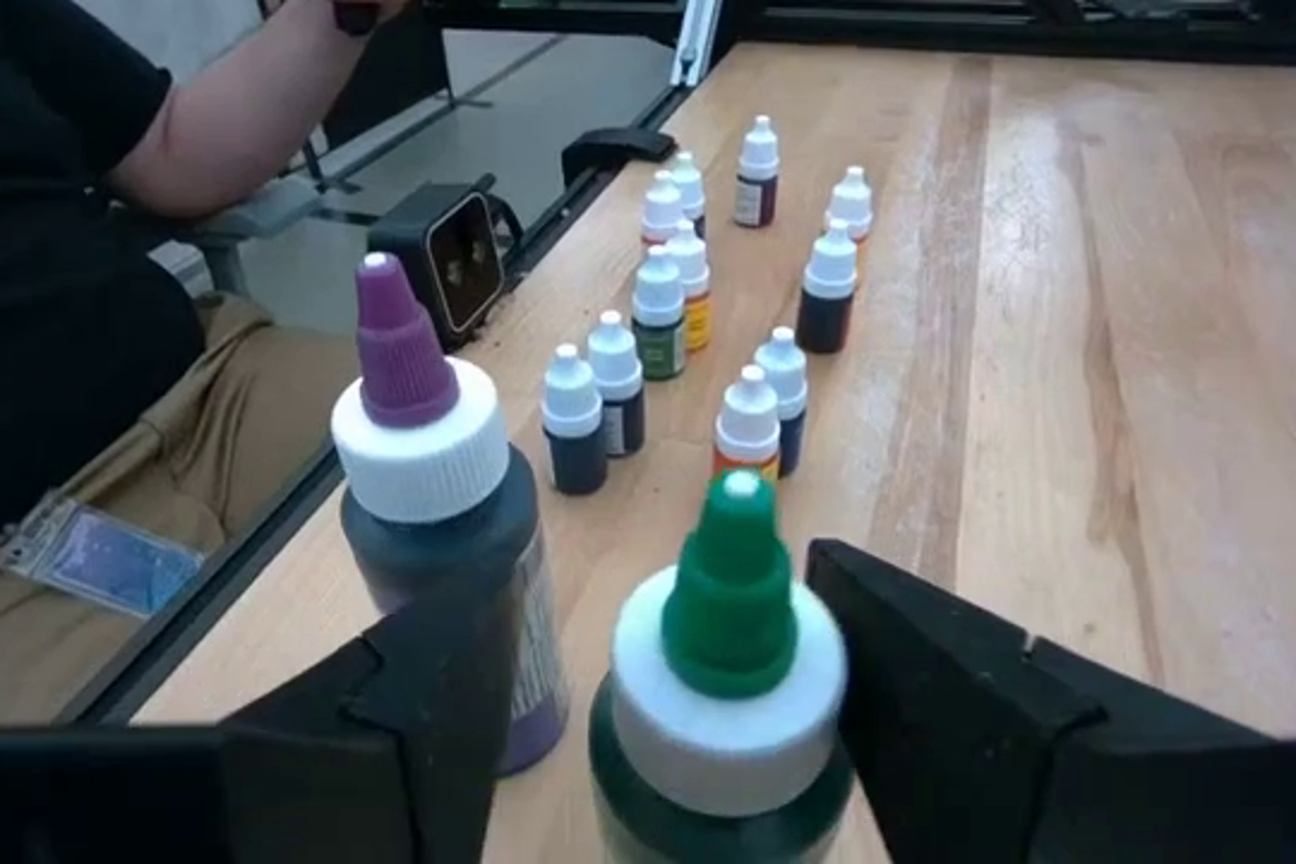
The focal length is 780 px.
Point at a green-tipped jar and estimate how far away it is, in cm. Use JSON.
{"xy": [728, 685], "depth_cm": 8.7}
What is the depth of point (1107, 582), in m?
0.21
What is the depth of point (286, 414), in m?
0.66
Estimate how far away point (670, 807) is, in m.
0.09
